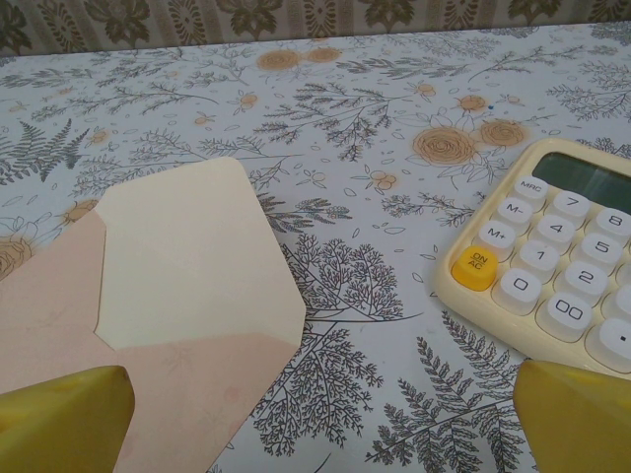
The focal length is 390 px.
Q1. What's the z-distance of point 133,102 from the camera?
A1. 321 mm

Q2. What's the z-distance of point 509,206 from the camera?
A2. 184 mm

Q3. What's the z-distance of point 300,165 from the camera?
A3. 252 mm

